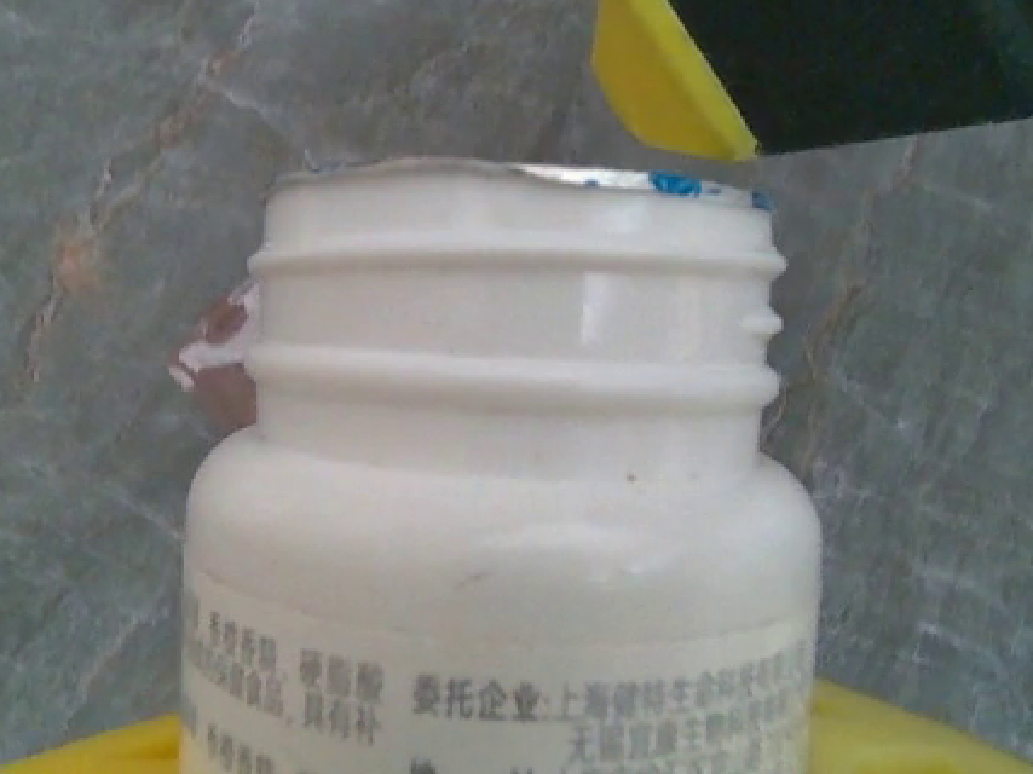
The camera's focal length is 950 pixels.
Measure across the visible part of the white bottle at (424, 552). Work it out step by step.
Physical span ≈ 4.2 cm
Edge pixels: (185, 549), (819, 559)
Span in the image = √((819 − 185)² + (559 − 549)²) = 634 px
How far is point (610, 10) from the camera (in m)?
0.134
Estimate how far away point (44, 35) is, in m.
0.253
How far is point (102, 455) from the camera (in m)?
0.202
